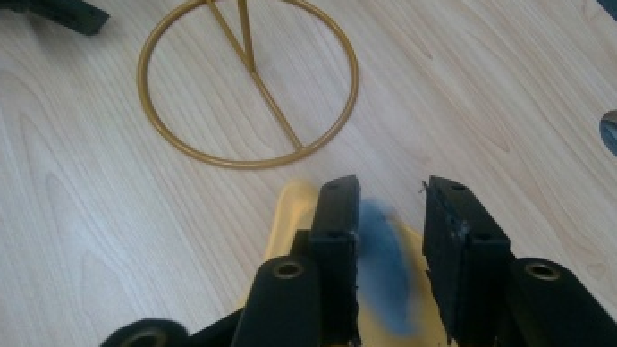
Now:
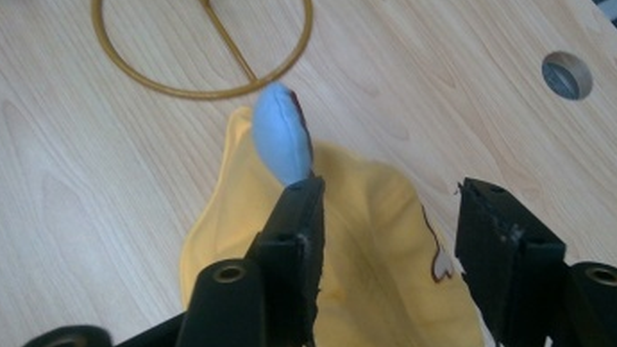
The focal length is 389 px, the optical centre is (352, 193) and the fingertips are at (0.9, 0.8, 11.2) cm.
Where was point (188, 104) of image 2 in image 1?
[232, 174]
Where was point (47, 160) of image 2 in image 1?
[87, 236]
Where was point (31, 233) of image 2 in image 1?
[68, 317]
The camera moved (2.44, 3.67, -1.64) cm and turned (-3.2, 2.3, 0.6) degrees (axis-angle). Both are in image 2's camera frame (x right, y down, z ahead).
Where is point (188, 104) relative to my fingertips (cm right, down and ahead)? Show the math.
Match in image 1: (232, 174)
Lens distortion: small
Without the rotation = (232, 174) rotated by (3.2, -2.3, -0.6) degrees = (214, 153)
Disparity in y = 153 - 104 = 49 px
Pixels from centre = 153 - 193 = -40 px
Depth = (focal length × move down - pixels from centre × move ahead) / disparity = (389 × 3.67 - (-40) × (-1.64)) / 49 = (1427.63 - 65.6) / 49 = 1362.03 / 49 = 27.8 cm
Right of the camera = (x - centre x) × depth / focal length = (188 - 352) × 27.8 / 389 = -11.7 cm
Down from the camera = (y - centre y) × depth / focal length = (104 - 193) × 27.8 / 389 = -6.4 cm
From the fingertips = (right, down, depth) - fingertips = (-11.7, -6.4, 27.8) - (0.9, 0.8, 11.2) = (-12.6, -7.2, 16.6) cm
Between the fingers? no
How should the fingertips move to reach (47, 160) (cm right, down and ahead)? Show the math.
Match in image 1: (87, 236)
Lens distortion: small
Without the rotation = (87, 236) rotated by (3.2, -2.3, -0.6) degrees = (65, 218)
Disparity in y = 218 - 160 = 58 px
Pixels from centre = 218 - 193 = 25 px
Depth = (focal length × move down - pixels from centre × move ahead) / disparity = (389 × 3.67 - 25 × (-1.64)) / 58 = (1427.63 - (-41)) / 58 = 1468.63 / 58 = 25.3 cm
Right of the camera ≈ -20.1 cm
Down from the camera ≈ -2.2 cm
From the fingertips = (right, down, depth) - fingertips = (-20.1, -2.2, 25.3) - (0.9, 0.8, 11.2) = (-21.0, -3.0, 14.1) cm
Between the fingers? no
